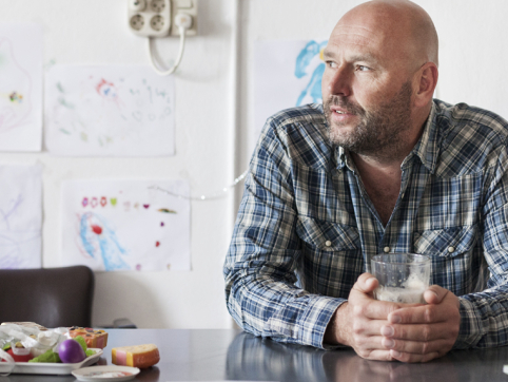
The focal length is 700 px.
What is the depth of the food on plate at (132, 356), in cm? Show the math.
Opposite edges: (111, 360), (159, 354)
Real size ≈ 6.9 cm
Size in the image = sqrt((159 - 111)^2 + (360 - 354)^2) = 48 px
Depth = focal length * real size / size in the image = 700 * 6.9 / 48 = 100.6 cm
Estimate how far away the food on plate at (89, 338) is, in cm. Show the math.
Opposite edges: (68, 334), (107, 339)
Real size ≈ 5.9 cm
Size in the image = sqrt((107 - 68)^2 + (339 - 334)^2) = 39 px
Depth = focal length * real size / size in the image = 700 * 5.9 / 39 = 105.9 cm
